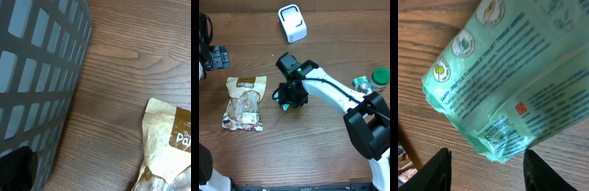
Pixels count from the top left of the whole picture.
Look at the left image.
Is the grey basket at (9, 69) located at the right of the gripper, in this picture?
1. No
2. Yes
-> 1. No
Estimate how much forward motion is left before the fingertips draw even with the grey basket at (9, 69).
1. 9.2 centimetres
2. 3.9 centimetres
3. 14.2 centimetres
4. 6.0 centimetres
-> 2. 3.9 centimetres
